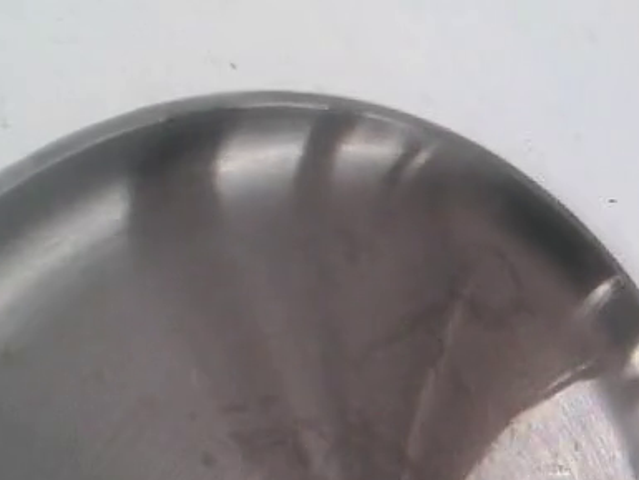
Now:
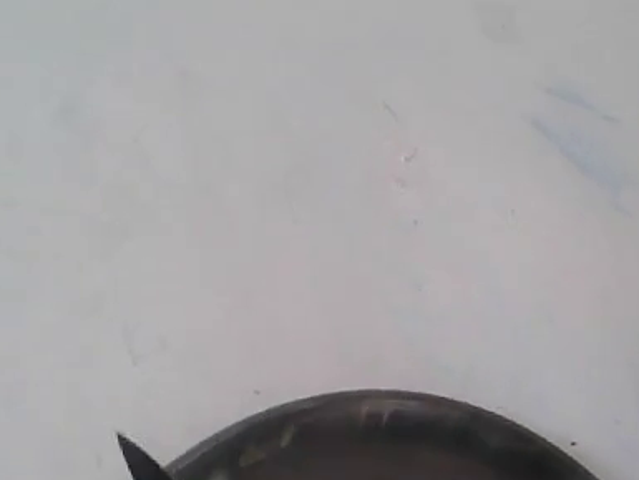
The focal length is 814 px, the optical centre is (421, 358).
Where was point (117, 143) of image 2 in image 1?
out of view
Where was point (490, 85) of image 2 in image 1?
out of view
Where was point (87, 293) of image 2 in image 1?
out of view
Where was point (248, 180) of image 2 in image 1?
out of view
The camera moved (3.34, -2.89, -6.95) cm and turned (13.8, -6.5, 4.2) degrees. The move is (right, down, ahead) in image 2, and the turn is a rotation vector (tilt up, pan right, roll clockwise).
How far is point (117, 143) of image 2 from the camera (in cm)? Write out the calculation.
Match in image 1: out of view, so can't triangulate
Depth by eye ≈ 31.3 cm
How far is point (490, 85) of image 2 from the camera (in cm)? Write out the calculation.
Match in image 1: out of view, so can't triangulate
Depth by eye ≈ 45.0 cm
